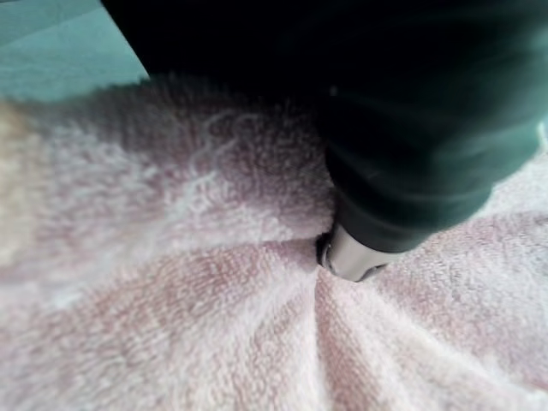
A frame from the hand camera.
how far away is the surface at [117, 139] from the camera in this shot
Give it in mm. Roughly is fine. 81
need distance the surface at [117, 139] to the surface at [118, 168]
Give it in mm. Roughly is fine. 9
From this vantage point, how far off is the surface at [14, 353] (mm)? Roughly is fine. 77
